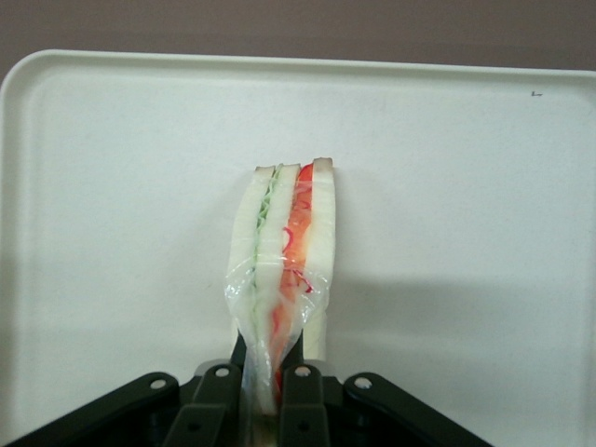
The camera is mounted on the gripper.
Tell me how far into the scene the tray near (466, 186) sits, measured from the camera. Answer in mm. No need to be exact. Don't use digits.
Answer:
two hundred twenty millimetres
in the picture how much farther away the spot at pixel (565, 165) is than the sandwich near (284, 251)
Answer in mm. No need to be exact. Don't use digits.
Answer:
seventy millimetres
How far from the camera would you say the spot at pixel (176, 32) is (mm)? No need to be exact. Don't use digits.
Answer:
two hundred twenty-seven millimetres
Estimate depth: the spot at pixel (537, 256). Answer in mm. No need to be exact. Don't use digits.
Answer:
two hundred nineteen millimetres
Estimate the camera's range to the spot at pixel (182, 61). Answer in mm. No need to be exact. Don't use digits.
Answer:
two hundred twenty-one millimetres
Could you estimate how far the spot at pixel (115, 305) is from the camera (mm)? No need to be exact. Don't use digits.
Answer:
two hundred twenty-seven millimetres
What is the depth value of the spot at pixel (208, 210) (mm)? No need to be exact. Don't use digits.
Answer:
two hundred twenty-five millimetres
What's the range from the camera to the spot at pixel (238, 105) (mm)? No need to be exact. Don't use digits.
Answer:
two hundred twenty-four millimetres
